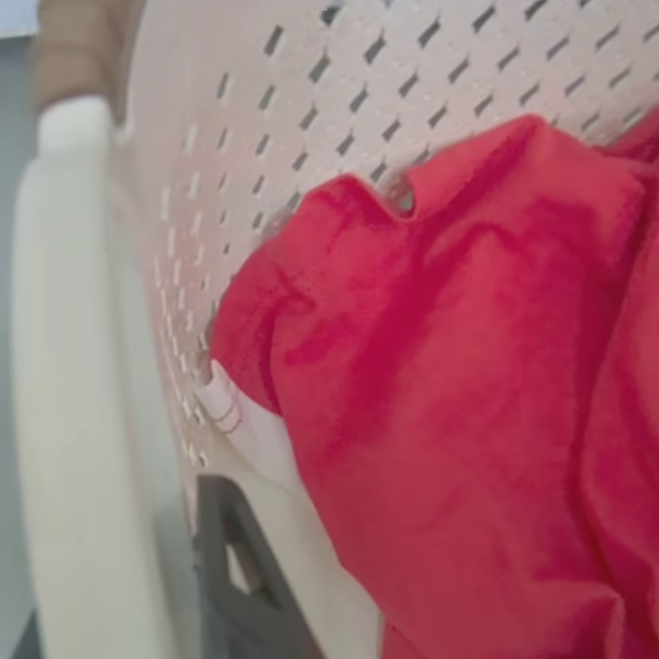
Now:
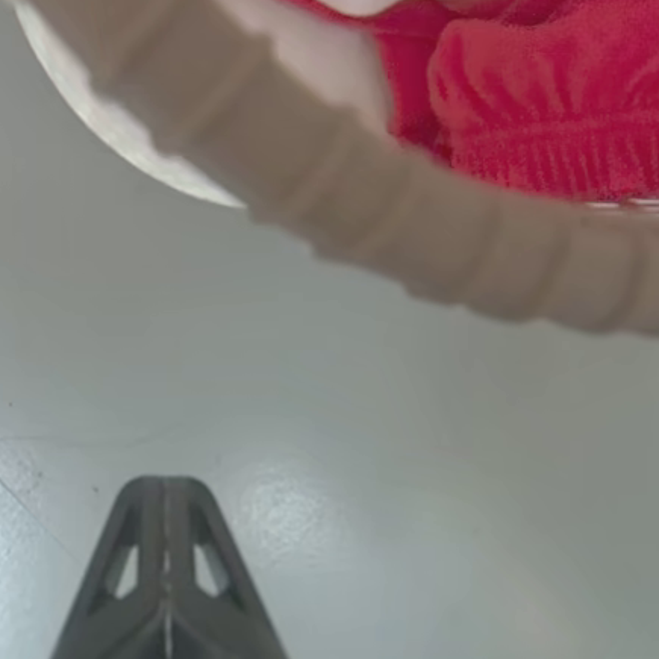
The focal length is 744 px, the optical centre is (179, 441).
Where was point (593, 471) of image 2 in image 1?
out of view
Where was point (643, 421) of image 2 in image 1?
out of view
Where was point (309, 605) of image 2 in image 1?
out of view
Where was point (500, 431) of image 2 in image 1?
out of view
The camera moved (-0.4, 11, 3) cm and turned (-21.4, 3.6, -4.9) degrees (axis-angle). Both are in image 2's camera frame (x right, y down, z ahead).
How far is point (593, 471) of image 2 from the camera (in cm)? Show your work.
Match in image 1: out of view, so can't triangulate
Depth by eye ≈ 27.7 cm
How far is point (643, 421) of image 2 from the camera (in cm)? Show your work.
Match in image 1: out of view, so can't triangulate
Depth by eye ≈ 27.5 cm
